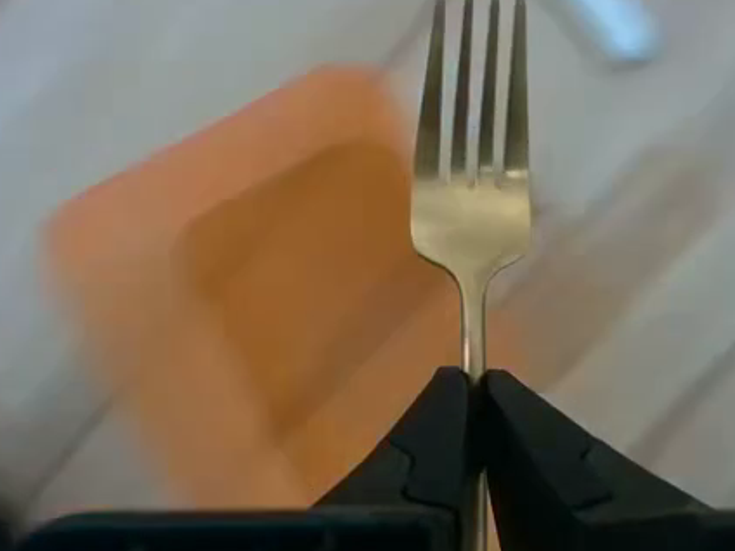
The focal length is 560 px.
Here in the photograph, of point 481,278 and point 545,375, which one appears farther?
point 545,375

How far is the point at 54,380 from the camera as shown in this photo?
0.272 m

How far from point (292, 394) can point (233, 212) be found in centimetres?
8.4

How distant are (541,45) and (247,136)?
127 millimetres

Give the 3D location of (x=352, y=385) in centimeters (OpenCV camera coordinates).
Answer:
(-0.6, 4.9, 25.1)

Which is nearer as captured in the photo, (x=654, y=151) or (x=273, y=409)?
(x=654, y=151)

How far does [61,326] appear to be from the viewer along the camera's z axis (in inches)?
10.56

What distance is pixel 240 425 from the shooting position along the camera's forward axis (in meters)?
0.260

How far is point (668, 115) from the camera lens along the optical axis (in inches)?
8.60

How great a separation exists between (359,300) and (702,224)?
0.148 meters

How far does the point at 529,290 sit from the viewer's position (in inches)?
9.22

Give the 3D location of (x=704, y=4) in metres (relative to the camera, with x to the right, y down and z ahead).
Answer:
(0.134, -0.108, 0.212)

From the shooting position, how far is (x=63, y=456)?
0.906 feet

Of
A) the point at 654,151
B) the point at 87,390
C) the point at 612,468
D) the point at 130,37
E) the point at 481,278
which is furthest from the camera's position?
the point at 87,390

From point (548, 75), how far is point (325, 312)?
13.6 cm

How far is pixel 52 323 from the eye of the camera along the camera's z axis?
0.269 metres

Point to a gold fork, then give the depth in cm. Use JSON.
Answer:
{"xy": [470, 224], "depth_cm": 10.8}

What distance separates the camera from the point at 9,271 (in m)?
0.268
